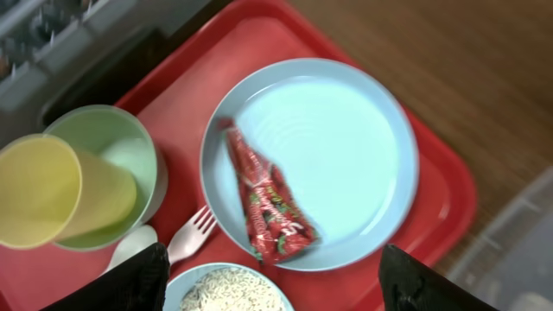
If the camera image were mistakenly flipped horizontally, would the thin white utensil at (191, 236) appear to the right or left of the gripper? Answer in JSON.
Answer:
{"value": "right"}
If this photo were turned upside down, would the small red crinkled snack wrapper at (281, 233) show up to the left or right of the yellow cup at (67, 193)? Answer in JSON.
Answer:
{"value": "left"}
If you reflected this image in a mirror held along its bottom edge, would the reflection show the small red crinkled snack wrapper at (281, 233) to the right or left of the yellow cup at (67, 193)? Answer in JSON.
Answer:
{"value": "right"}
